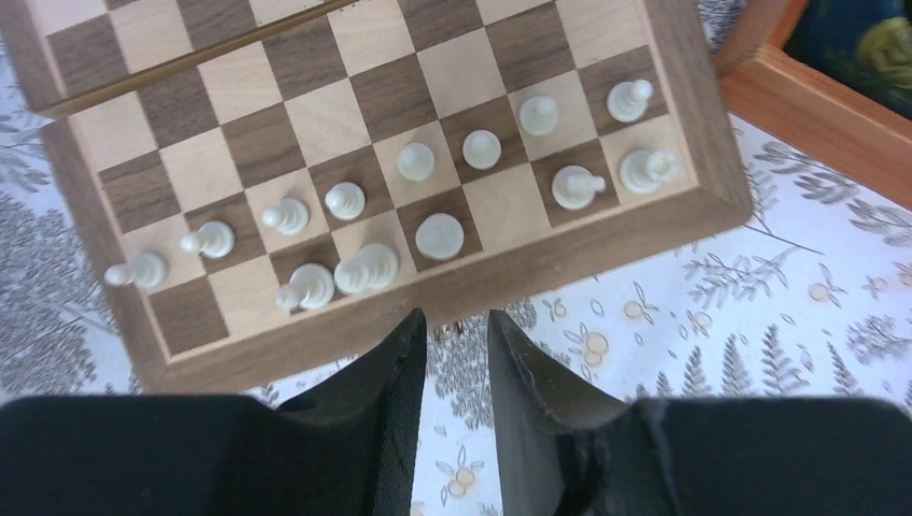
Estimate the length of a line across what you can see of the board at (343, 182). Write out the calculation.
True size: about 28.4 cm
Edge pixels: (96, 265), (709, 60)
Apparent size = sqrt((709 - 96)^2 + (265 - 60)^2) = 646 px
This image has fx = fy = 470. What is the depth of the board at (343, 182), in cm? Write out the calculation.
Depth = focal length * true size / apparent size = 470 * 28.4 / 646 = 20.7 cm
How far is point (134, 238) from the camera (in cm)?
21.0
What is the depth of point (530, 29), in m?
0.193
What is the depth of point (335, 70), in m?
0.198
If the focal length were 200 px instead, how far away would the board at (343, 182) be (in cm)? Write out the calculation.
Depth = focal length * true size / apparent size = 200 * 28.4 / 646 = 8.8 cm
